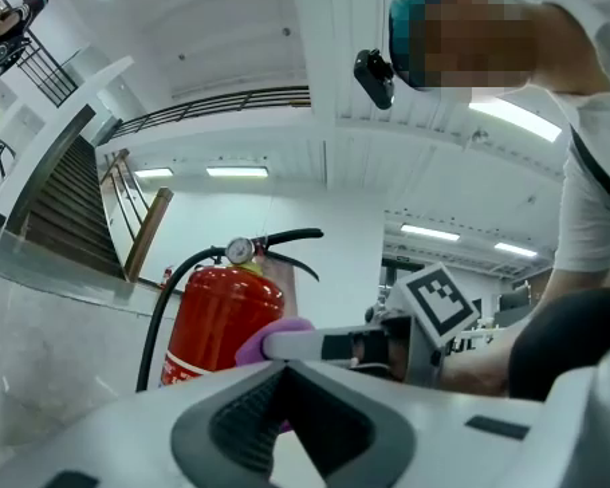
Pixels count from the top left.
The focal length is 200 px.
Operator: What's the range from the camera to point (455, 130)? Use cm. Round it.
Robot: Approximately 209 cm.
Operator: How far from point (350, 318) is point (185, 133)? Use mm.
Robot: My estimate is 3772 mm.
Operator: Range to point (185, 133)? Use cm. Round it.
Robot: About 272 cm.
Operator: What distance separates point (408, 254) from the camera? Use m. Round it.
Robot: Roughly 4.96 m from the viewpoint.
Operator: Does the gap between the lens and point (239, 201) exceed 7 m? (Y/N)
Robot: N
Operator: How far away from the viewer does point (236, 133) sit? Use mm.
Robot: Around 2600 mm.
